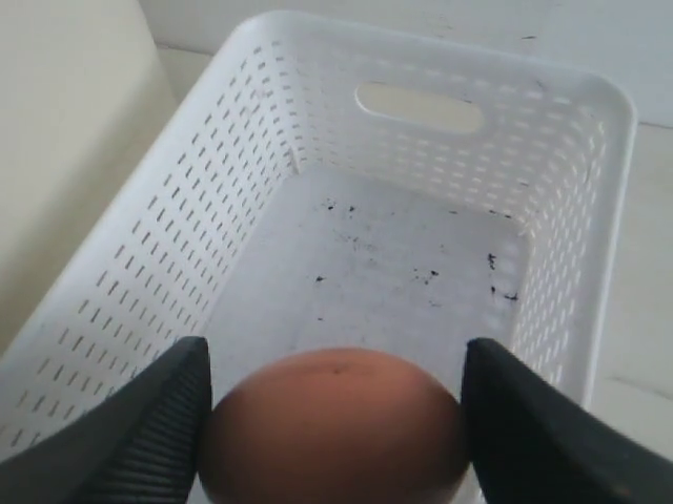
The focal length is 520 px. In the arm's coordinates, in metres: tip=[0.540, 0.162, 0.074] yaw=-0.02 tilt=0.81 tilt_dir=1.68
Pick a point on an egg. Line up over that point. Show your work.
Egg: pixel (338, 425)
Where the gripper would land: (341, 377)
Error right in the picture ≈ 0.002 m
Error up in the picture ≈ -0.013 m
Picture right, in the arm's axes = (cos(yaw), sin(yaw)) = (cos(-0.02), sin(-0.02)) = (1.000, -0.020)
Picture up, in the arm's axes = (-sin(yaw), cos(yaw)) = (0.020, 1.000)
Move = error right × picture right + error up × picture up = 0.002 × (1.000, -0.020) + (-0.013) × (0.020, 1.000) = (0.002, -0.013) m
New position = tip + move = (0.540, 0.162) + (0.002, -0.013) = (0.542, 0.149) m
Distance to move = √(0.002² + (-0.013)²) = 0.013 m
Lined up to begin with (within 0.02 m)? 0.013 < 0.02, so yes
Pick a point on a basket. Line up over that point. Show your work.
Basket: pixel (313, 205)
Where the gripper would land: (341, 377)
Error right in the picture ≈ -0.025 m
Error up in the picture ≈ 0.105 m
Picture right, in the arm's axes = (cos(yaw), sin(yaw)) = (cos(-0.02), sin(-0.02)) = (1.000, -0.020)
Picture up, in the arm's axes = (-sin(yaw), cos(yaw)) = (0.020, 1.000)
Move = error right × picture right + error up × picture up = -0.025 × (1.000, -0.020) + 0.105 × (0.020, 1.000) = (-0.023, 0.105) m
New position = tip + move = (0.540, 0.162) + (-0.023, 0.105) = (0.517, 0.267) m
Distance to move = √((-0.023)² + 0.105²) = 0.107 m
Lined up to begin with (within 0.02 m)? 0.107 ≥ 0.02, so no
